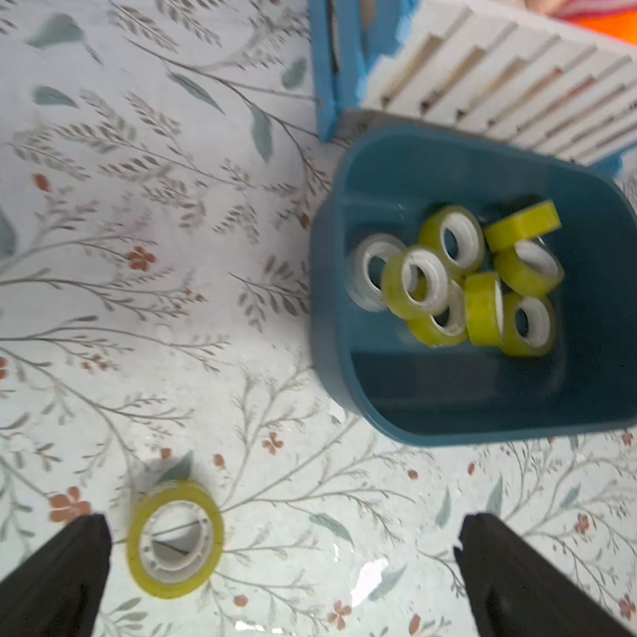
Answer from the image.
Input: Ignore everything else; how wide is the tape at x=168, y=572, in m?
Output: 0.047 m.
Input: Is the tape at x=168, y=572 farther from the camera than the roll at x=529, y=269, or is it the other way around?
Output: The roll.
